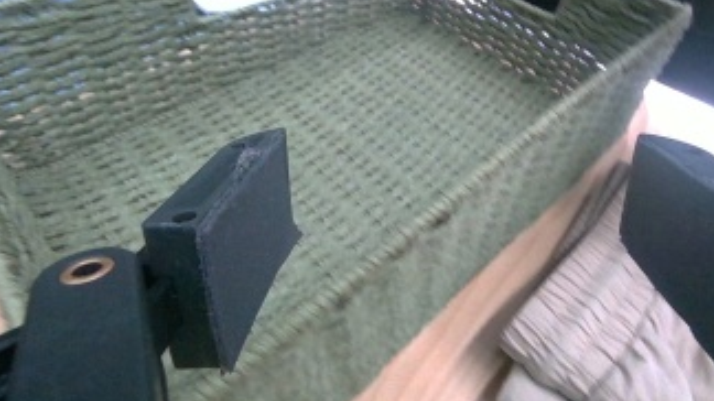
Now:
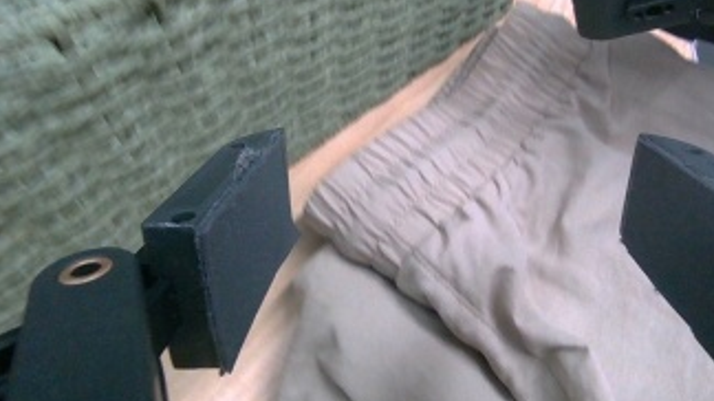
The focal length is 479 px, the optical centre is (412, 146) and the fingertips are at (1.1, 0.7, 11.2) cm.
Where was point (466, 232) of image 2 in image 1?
[643, 371]
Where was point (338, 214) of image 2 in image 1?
[532, 347]
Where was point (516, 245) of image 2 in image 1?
[682, 382]
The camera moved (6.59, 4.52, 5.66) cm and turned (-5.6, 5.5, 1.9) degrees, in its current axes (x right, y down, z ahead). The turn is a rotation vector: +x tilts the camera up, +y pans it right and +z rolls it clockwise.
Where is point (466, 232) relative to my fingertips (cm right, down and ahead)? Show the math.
Match in image 1: (643, 371)
Lens distortion: small
With the camera's turn undone = (643, 371) rotated by (5.6, -5.5, -1.9) degrees = (587, 302)
Parallax in x = 587 − 466 = 121 px
Pixels from centre = 587 − 412 = 175 px
Depth = (focal length × move right − pixels from centre × move ahead) ÷ parallax = (479 × 6.59 − 175 × 5.66) ÷ 121 = (3156.61 − 990.5) ÷ 121 = 2166.11 ÷ 121 = 17.9 cm
Right of the camera = (x − centre x) × depth ÷ focal length = (466 − 412) × 17.9 ÷ 479 = 2.0 cm
Down from the camera = (y − centre y) × depth ÷ focal length = (232 − 146) × 17.9 ÷ 479 = 3.2 cm
Offset = (right, down, depth) − fingertips = (2.0, 3.2, 17.9) − (1.1, 0.7, 11.2) = (0.9, 2.5, 6.7) cm
Would the fingertips close on that exact spot? no
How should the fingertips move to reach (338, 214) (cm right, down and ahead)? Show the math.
Match in image 1: (532, 347)
Lens distortion: small
With the camera's turn undone = (532, 347) rotated by (5.6, -5.5, -1.9) degrees = (486, 288)
Parallax in x = 486 − 338 = 148 px
Pixels from centre = 486 − 412 = 74 px
Depth = (focal length × move right − pixels from centre × move ahead) ÷ parallax = (479 × 6.59 − 74 × 5.66) ÷ 148 = (3156.61 − 418.84) ÷ 148 = 2737.77 ÷ 148 = 18.5 cm
Right of the camera = (x − centre x) × depth ÷ focal length = (338 − 412) × 18.5 ÷ 479 = -2.9 cm
Down from the camera = (y − centre y) × depth ÷ focal length = (214 − 146) × 18.5 ÷ 479 = 2.6 cm
Offset = (right, down, depth) − fingertips = (-2.9, 2.6, 18.5) − (1.1, 0.7, 11.2) = (-4.0, 1.9, 7.3) cm
Would the fingertips close on that exact spot? no
